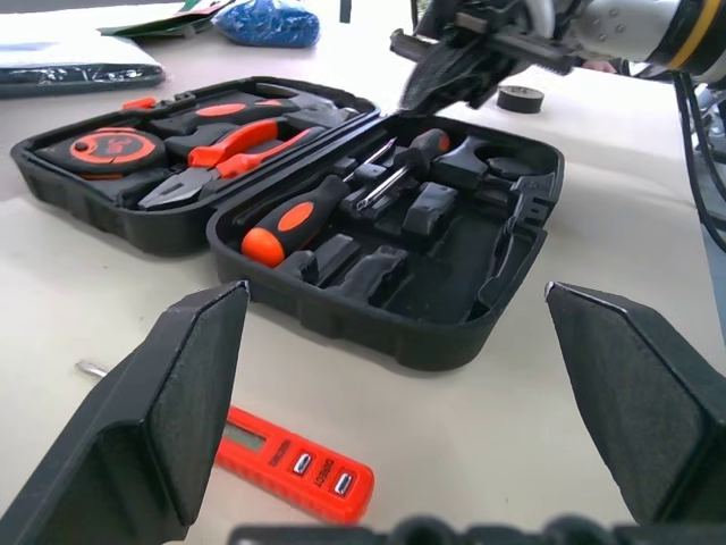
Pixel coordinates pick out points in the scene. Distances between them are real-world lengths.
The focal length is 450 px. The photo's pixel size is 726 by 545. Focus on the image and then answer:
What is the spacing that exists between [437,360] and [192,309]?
4.57 inches

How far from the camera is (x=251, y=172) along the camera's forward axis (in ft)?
0.813

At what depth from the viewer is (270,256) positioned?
206mm

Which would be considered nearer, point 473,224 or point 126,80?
point 473,224

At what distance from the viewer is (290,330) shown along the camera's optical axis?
19.3 centimetres

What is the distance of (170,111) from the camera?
0.327 m

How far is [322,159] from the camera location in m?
0.277

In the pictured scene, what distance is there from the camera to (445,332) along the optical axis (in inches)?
6.50

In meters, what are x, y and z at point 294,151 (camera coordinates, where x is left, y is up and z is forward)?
(0.042, 0.077, 0.277)

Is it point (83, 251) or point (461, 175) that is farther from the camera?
point (461, 175)

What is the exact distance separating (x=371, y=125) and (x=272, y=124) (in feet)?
0.236

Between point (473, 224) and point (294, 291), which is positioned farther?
point (473, 224)

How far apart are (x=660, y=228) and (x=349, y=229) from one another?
8.22 inches

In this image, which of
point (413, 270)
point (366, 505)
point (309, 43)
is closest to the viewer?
point (366, 505)

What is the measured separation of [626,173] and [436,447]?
1.051 ft

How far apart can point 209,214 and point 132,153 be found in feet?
0.267

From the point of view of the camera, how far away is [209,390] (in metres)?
0.077

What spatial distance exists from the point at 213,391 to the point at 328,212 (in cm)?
17.0

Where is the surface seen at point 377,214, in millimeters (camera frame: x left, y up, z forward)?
(-9, 34, 245)

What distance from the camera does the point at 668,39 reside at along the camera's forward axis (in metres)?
0.290

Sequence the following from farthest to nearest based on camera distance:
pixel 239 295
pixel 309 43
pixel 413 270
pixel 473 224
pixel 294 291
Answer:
pixel 309 43, pixel 473 224, pixel 413 270, pixel 294 291, pixel 239 295

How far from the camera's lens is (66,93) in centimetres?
42.6

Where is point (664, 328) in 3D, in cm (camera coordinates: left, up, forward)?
(-4.8, -0.8, 7.1)
